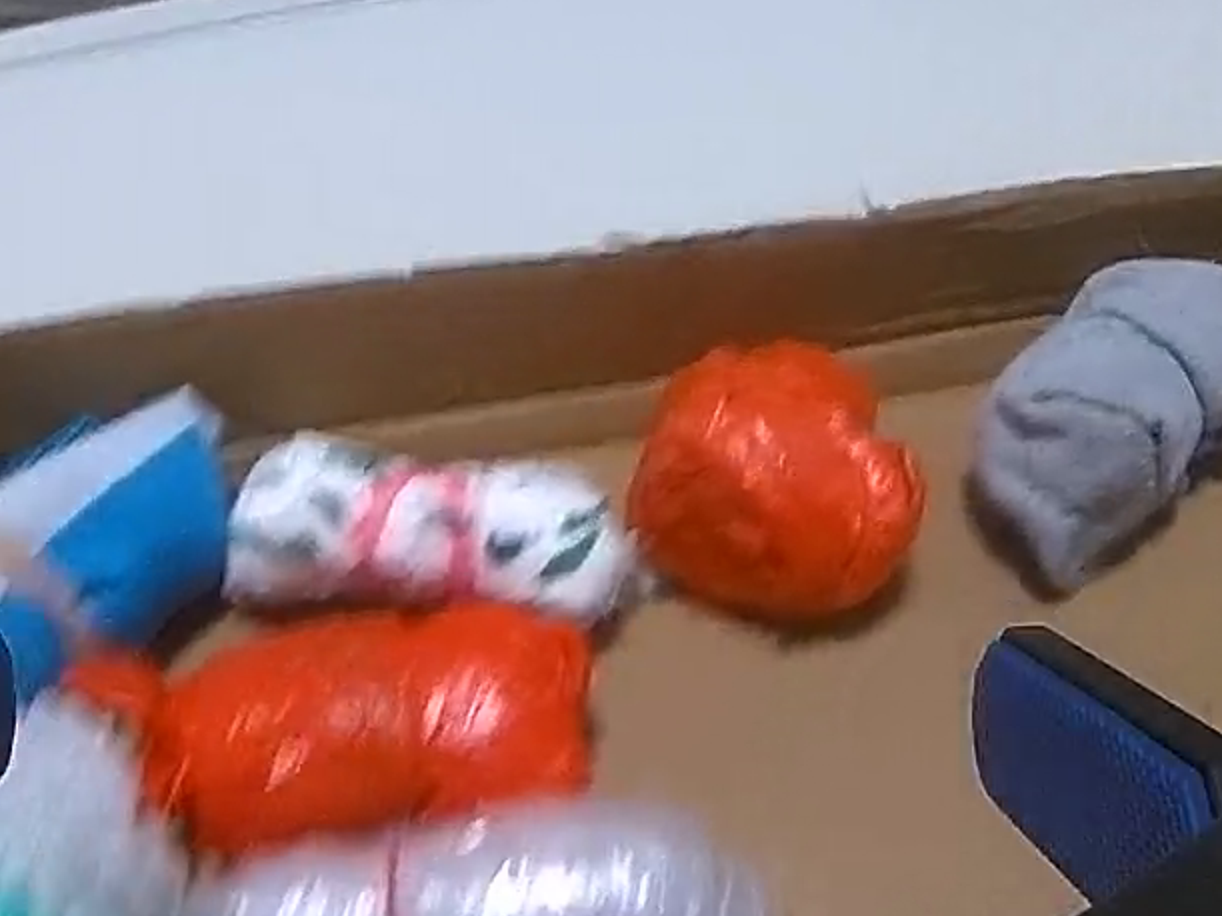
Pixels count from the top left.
[INFO] breadth of the orange bag near column 769, row 497: 0.048 m.
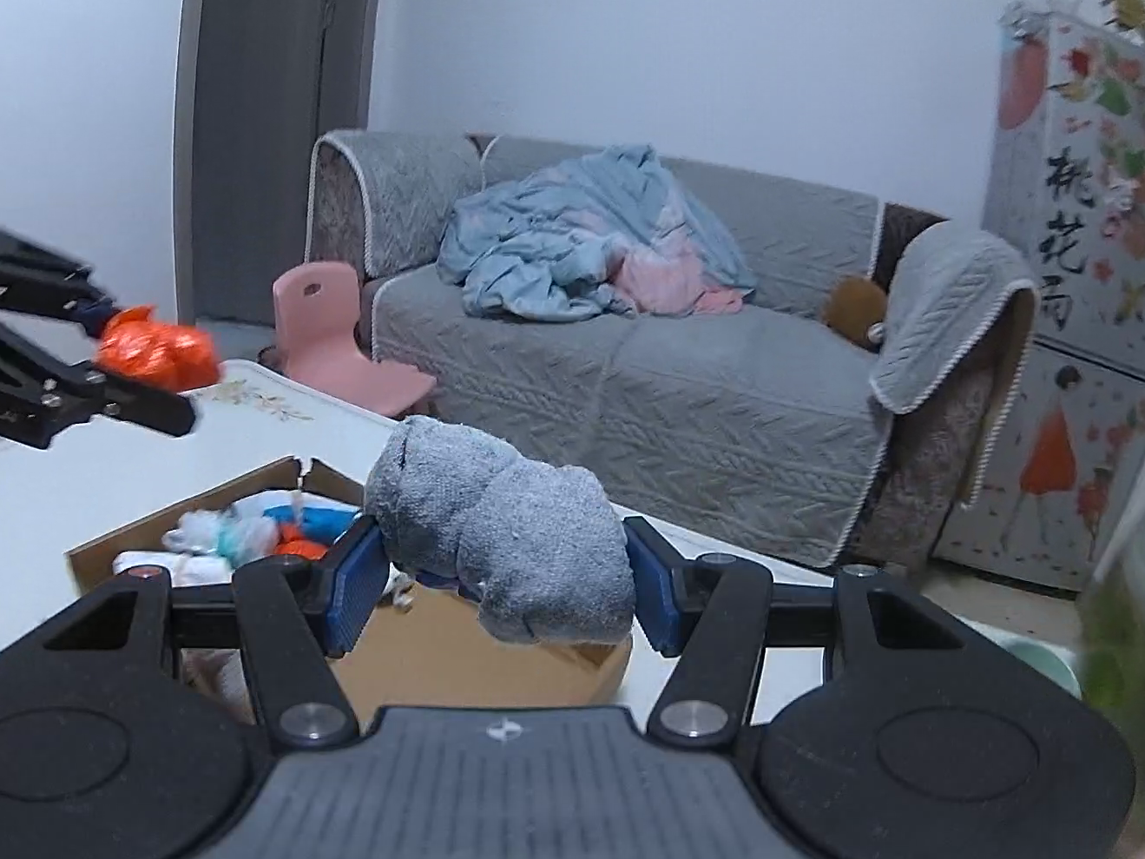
[INFO] breadth of the blanket near column 595, row 234: 0.704 m.
